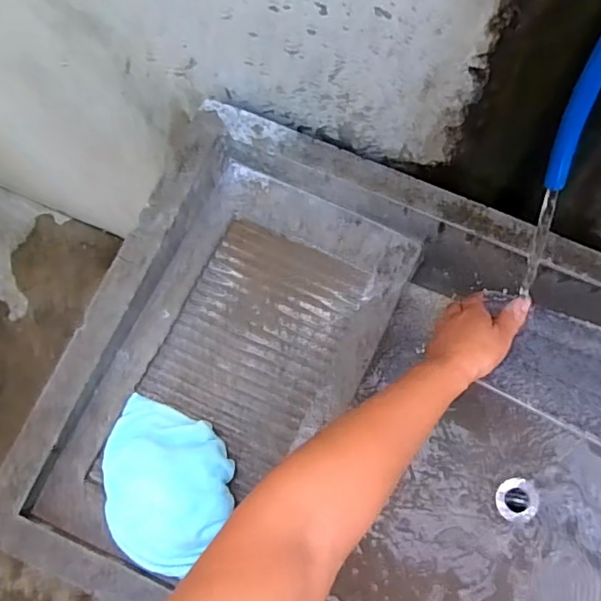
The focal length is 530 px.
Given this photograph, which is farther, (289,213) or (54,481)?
(289,213)

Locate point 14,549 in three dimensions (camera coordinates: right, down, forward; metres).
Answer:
(-0.282, 0.252, 0.525)

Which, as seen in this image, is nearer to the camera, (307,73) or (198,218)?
(307,73)

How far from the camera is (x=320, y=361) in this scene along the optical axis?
59.2 centimetres

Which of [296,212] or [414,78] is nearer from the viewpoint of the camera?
[414,78]

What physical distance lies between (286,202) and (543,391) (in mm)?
372

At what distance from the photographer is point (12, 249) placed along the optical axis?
1526 mm

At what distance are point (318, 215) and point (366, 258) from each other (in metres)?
0.08

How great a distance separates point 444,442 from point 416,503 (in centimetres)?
9.2

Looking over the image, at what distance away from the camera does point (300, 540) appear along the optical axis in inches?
12.73

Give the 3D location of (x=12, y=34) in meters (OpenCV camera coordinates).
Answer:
(-0.366, -0.335, 0.774)

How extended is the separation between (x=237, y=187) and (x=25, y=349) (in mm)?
1081

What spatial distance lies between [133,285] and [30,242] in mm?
1099

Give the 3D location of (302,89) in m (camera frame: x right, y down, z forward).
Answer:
(0.007, -0.213, 0.584)

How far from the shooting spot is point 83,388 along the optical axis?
1.877 feet

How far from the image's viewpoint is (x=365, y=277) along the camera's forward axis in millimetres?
625

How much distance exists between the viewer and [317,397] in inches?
22.69

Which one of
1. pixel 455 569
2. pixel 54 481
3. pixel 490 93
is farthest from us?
pixel 455 569

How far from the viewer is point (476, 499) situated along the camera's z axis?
0.66m

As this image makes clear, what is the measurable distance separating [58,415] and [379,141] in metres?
0.45

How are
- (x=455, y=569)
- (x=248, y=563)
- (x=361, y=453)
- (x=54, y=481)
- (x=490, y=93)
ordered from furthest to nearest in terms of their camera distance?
1. (x=455, y=569)
2. (x=54, y=481)
3. (x=490, y=93)
4. (x=361, y=453)
5. (x=248, y=563)

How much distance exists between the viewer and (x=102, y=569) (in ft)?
1.66

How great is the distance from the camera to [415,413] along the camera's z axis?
0.43m
